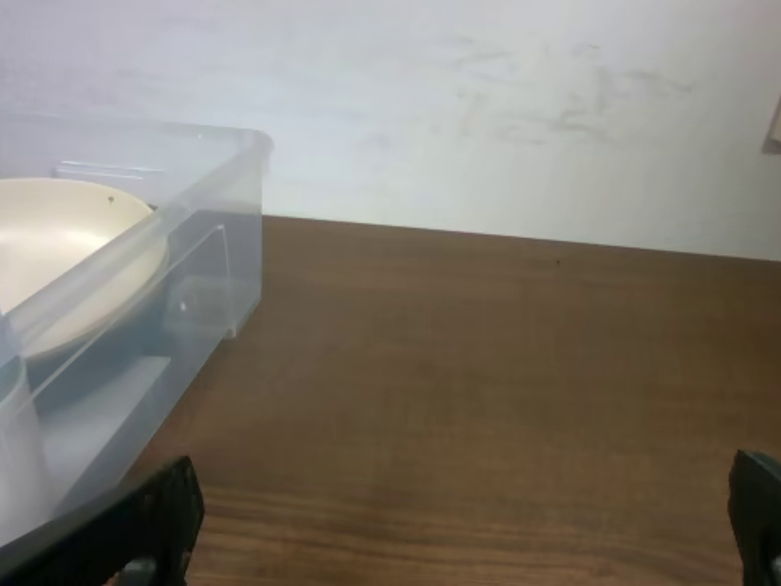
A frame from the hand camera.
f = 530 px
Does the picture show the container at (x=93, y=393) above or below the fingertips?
above

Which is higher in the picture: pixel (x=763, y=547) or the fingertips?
the fingertips

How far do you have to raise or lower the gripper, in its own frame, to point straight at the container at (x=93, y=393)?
down 7.2 cm

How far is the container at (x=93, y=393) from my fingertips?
22.1 cm

